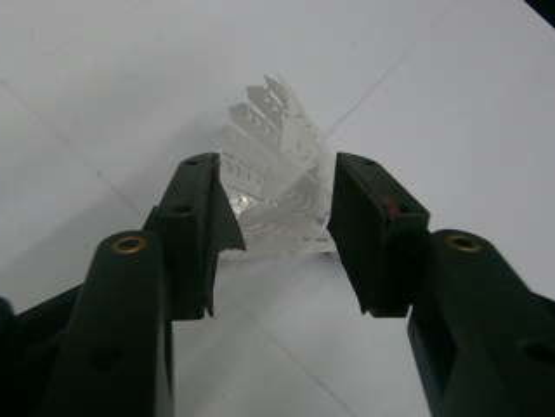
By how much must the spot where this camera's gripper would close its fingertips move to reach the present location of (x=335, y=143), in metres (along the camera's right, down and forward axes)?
(0.028, -0.026, 0.070)

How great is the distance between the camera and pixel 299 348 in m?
0.141

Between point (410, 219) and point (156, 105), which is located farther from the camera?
point (156, 105)

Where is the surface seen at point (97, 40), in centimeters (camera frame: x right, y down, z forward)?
(-7.6, -7.1, 15.5)

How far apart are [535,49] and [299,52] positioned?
0.168 meters

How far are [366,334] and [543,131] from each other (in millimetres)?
170

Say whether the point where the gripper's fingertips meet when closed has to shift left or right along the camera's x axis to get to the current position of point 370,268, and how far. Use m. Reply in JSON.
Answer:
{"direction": "right", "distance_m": 0.023}

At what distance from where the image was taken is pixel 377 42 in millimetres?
209

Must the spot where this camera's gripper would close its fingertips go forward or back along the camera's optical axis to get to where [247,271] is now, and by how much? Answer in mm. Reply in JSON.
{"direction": "forward", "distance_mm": 37}

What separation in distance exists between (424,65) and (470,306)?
7.35 inches

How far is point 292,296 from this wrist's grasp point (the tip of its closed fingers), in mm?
55

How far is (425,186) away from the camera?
18.6cm

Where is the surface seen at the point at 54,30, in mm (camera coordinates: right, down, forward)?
(-93, -74, 151)

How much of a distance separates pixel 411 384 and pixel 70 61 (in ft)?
0.619

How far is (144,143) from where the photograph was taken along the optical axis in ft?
0.484

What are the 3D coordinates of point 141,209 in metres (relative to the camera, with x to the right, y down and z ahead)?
(-0.051, 0.000, 0.139)

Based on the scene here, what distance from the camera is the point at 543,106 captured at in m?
0.234

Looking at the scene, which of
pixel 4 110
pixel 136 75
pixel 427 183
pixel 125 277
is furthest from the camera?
pixel 427 183

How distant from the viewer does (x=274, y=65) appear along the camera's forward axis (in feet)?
0.596

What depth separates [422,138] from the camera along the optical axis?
196mm

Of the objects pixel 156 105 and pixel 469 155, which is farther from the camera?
pixel 469 155

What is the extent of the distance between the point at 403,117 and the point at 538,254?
9.6cm

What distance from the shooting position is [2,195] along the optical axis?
0.410 ft

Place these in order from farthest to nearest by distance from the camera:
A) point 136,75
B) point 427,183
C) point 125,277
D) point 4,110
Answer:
point 427,183
point 136,75
point 4,110
point 125,277

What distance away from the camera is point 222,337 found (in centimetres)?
13.4

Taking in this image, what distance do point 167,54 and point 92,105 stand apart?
41 mm

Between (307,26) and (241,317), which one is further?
(307,26)
